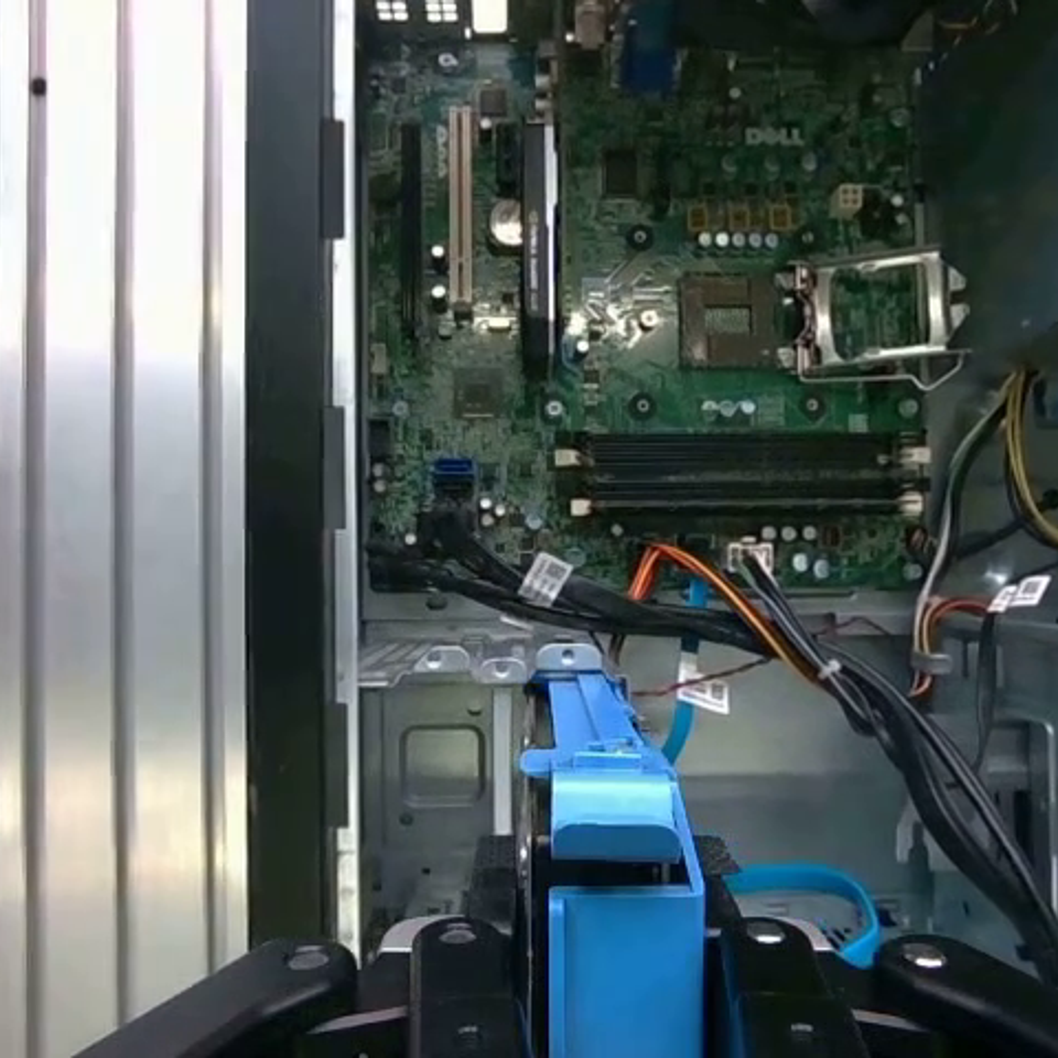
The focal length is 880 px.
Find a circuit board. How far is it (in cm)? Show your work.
Pixel: (743, 170)
Edge pixels: (638, 545), (645, 93)
Apparent size = √((645 - 638)² + (545 - 93)²) = 452 px
Physical size ≈ 20.2 cm
Distance from the camera = focal length · physical size / apparent size = 880 · 20.2 / 452 = 39.3 cm
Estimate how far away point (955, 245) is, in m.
0.368
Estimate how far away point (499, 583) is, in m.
0.318
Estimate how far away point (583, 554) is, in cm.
37.3
